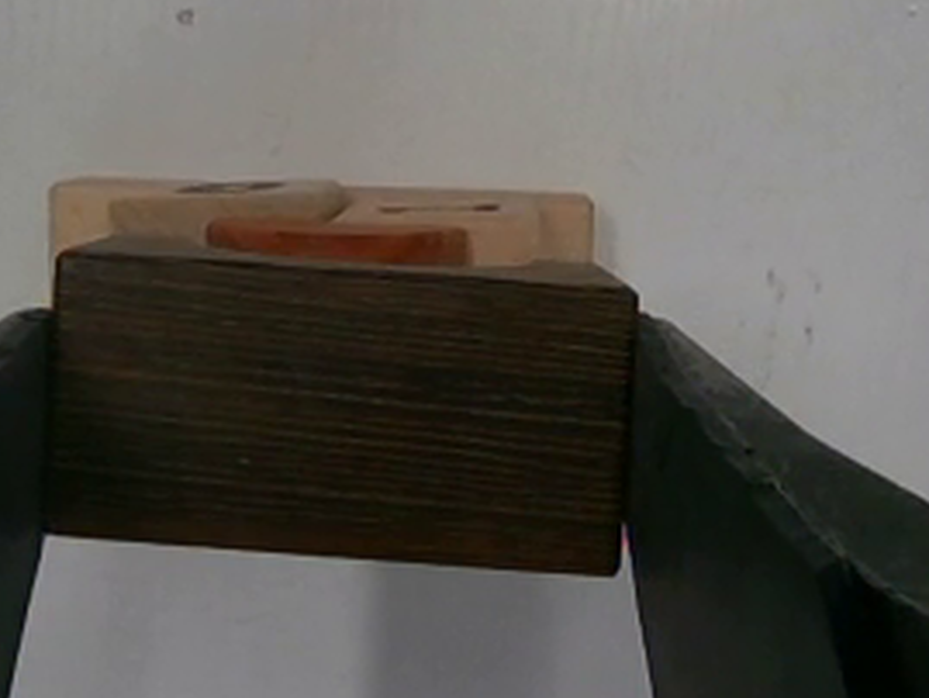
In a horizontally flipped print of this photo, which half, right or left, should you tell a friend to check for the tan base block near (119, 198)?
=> right
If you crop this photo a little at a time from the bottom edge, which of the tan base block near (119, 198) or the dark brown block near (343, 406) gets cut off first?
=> the dark brown block
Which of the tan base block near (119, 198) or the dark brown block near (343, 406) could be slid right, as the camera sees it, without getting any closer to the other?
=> the dark brown block
